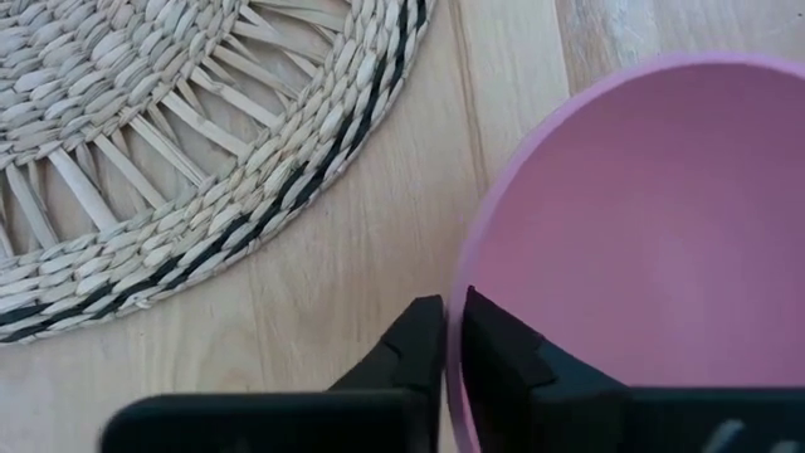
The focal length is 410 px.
Find how much the round pink plastic bowl at (635, 244) is above or below the end effector axis, per the wrist camera. Answer in centimeters.
Up by 0.3 cm
If the gripper moves 1.7 cm in the direction it points, is it still short of the round pink plastic bowl at (635, 244), or not?
Yes
Side offset from my fingertips to the round pink plastic bowl at (635, 244)? Answer in centimeters.
Right by 6.9 cm
